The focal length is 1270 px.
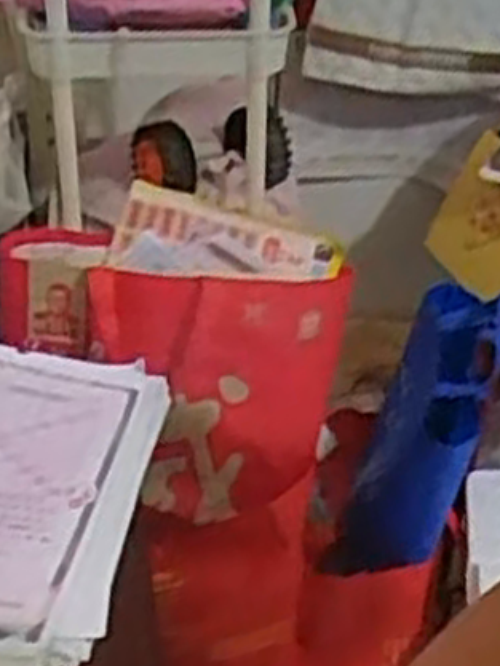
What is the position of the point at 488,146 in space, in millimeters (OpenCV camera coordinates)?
(297, -233, 1594)

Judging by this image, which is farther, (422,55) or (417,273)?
(417,273)

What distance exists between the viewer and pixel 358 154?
186.2cm

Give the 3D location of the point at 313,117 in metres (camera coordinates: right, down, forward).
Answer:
(0.091, -0.304, 1.812)

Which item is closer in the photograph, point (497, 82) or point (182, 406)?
point (182, 406)

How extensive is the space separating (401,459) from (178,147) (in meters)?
0.440

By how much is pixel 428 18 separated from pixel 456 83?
98mm

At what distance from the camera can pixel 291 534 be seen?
1.365m

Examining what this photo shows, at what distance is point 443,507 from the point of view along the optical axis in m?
1.454

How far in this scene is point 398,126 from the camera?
5.986 feet

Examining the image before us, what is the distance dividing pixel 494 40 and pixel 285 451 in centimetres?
66.8

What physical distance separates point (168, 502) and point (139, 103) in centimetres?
52.4

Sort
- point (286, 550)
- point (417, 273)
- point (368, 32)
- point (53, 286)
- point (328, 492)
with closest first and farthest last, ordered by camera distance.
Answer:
point (53, 286), point (286, 550), point (328, 492), point (368, 32), point (417, 273)

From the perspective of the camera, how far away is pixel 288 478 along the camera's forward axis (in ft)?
4.360

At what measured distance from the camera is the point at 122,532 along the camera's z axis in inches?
36.96

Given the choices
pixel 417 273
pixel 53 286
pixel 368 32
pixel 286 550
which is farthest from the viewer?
pixel 417 273

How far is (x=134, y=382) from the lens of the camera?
106.3cm

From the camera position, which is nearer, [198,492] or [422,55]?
[198,492]

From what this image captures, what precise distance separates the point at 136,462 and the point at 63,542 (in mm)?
98

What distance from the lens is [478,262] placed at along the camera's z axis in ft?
5.356

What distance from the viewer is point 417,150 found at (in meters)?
1.839

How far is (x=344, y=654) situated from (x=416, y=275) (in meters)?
0.699

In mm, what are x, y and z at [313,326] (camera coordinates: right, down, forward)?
(63, -6, 1255)
